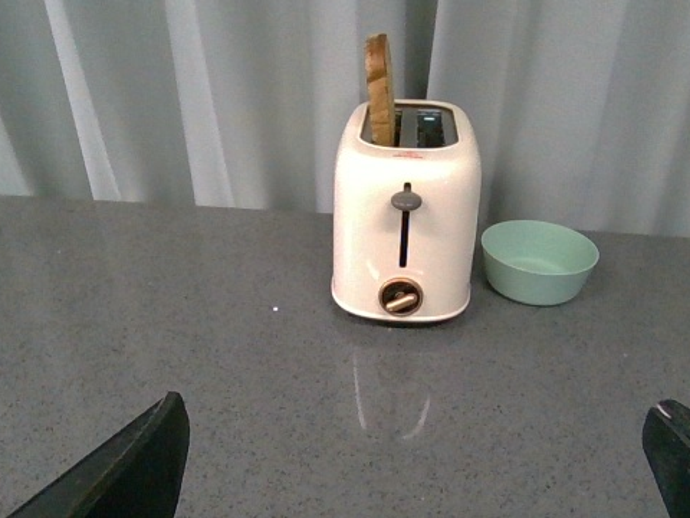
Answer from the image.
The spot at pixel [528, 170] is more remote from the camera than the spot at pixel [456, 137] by 7.3 inches.
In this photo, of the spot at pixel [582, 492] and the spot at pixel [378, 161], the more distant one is the spot at pixel [378, 161].
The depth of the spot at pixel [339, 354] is 20.0 inches.
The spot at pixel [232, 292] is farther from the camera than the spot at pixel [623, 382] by 5.1 inches.
